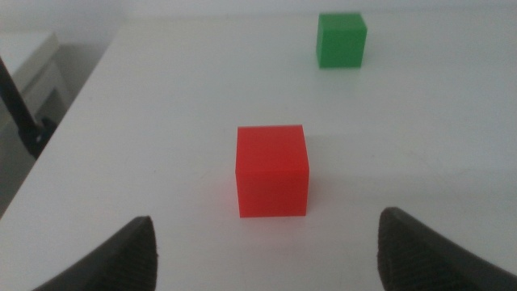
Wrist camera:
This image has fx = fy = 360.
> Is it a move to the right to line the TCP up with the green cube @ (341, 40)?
yes
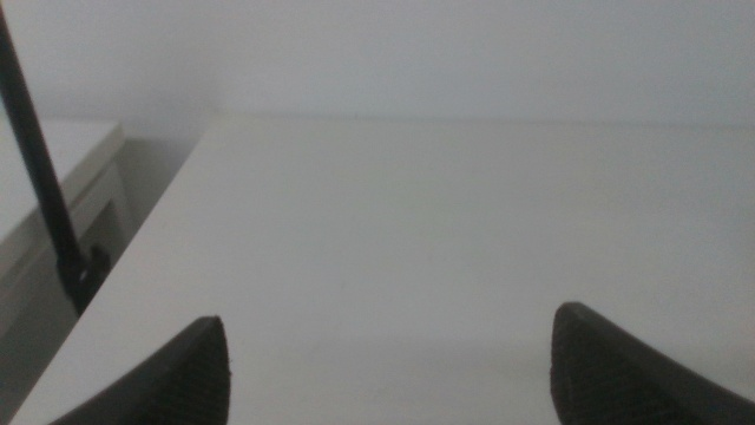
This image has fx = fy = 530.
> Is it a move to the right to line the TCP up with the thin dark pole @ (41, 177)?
no
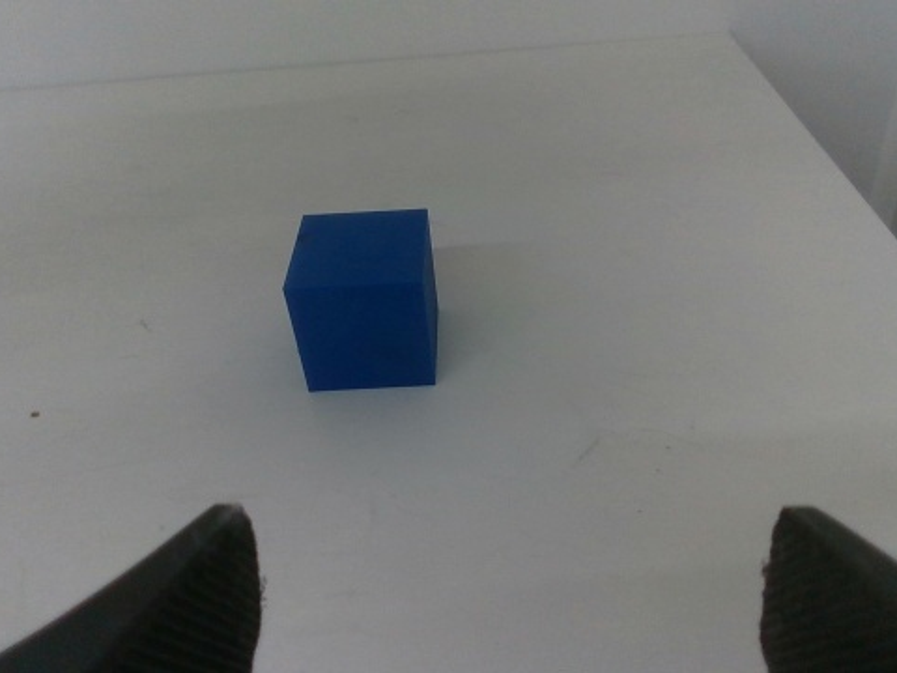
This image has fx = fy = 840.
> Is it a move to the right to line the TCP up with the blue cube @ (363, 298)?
no
